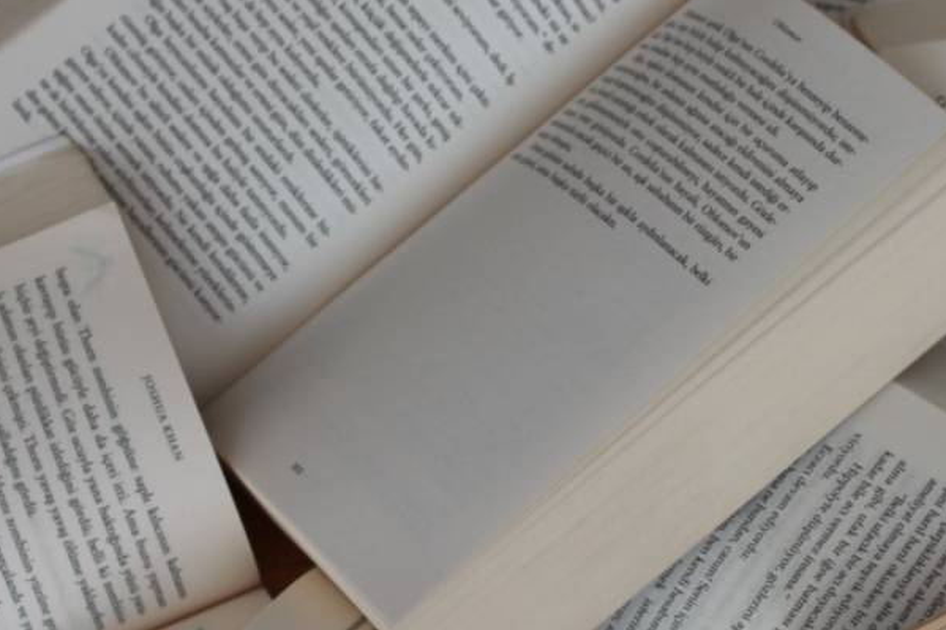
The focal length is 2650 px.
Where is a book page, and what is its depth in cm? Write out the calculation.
Pixel: (567, 289)
Opposite edges: (289, 528), (858, 45)
Size in pixels = sqrt((858 - 289)^2 + (528 - 45)^2) = 746 px
Physical size: about 19.0 cm
Depth = focal length * physical size / size in pixels = 2650 * 19.0 / 746 = 67.5 cm
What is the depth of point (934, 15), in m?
0.730
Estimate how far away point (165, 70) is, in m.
0.689
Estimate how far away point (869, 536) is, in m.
0.688
